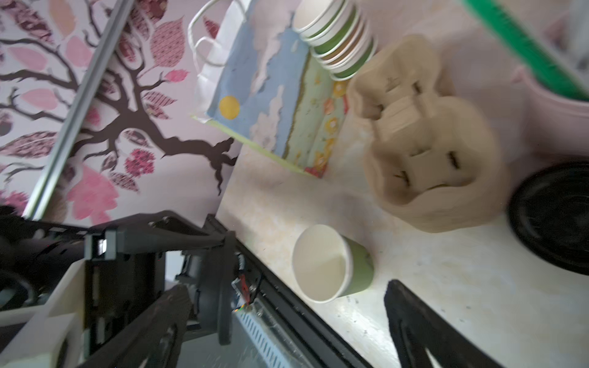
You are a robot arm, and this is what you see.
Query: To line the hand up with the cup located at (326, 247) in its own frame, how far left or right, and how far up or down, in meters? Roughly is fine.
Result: In the gripper's own frame, pointing the fingers straight at the cup located at (326, 247) calls for a shift of 0.07m to the right and 0.15m down.
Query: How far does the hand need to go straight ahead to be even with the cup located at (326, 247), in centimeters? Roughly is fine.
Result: The approach-axis offset between the TCP and the cup located at (326, 247) is 18cm.
